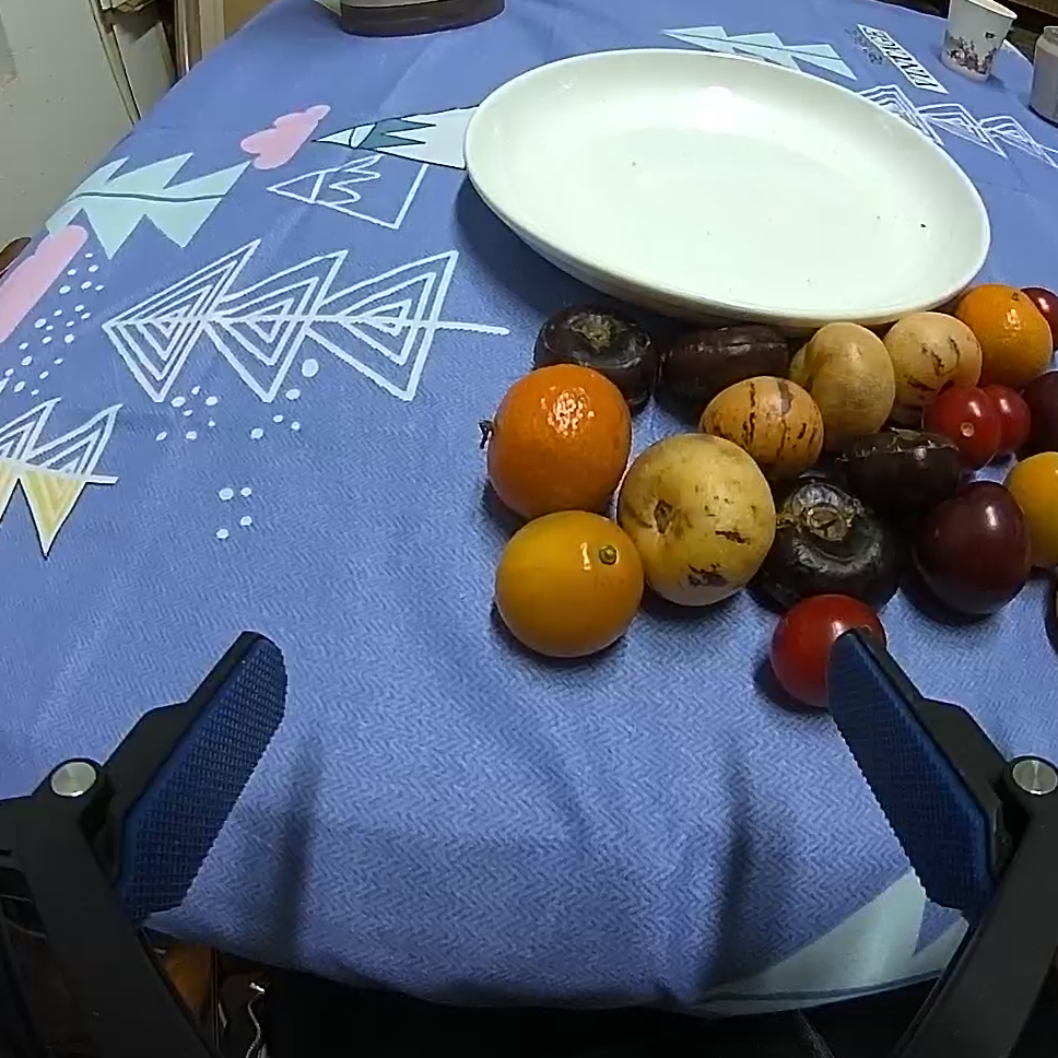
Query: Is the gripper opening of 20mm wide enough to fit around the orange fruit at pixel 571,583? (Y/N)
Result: N.
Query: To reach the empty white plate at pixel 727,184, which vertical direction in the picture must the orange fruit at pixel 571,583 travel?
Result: Up.
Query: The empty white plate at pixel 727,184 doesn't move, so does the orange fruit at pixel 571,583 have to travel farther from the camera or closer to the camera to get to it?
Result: Farther.
